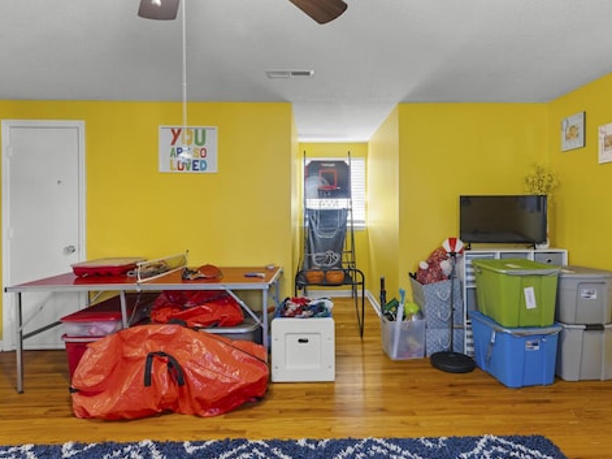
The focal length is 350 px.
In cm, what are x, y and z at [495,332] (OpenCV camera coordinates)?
(144, 78, 258)

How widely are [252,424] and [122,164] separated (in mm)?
2641

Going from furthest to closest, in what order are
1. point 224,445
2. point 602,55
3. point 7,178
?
point 7,178 → point 602,55 → point 224,445

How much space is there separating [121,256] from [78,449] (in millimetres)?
1874

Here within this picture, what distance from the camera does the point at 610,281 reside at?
2.48m

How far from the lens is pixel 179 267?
10.6 feet

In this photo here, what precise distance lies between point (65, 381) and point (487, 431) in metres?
2.99

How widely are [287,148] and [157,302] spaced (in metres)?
1.81

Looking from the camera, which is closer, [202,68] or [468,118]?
[202,68]

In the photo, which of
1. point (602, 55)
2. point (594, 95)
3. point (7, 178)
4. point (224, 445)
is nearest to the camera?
point (224, 445)

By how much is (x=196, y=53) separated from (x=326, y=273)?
239cm

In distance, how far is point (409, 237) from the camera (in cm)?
343

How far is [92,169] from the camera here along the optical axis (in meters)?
3.39

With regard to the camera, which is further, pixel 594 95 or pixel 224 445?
pixel 594 95

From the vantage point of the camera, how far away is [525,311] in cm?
249

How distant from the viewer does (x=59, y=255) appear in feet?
11.0

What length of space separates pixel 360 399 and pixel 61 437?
5.86 ft

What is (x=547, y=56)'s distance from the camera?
2411mm

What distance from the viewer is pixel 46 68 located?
2.67m

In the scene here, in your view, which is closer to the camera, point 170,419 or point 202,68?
point 170,419

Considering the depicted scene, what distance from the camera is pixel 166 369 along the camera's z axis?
2160mm

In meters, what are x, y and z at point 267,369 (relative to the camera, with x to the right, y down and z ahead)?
(-0.26, 0.94, 2.33)

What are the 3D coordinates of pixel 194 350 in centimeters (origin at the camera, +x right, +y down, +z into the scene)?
(-71, 77, 223)
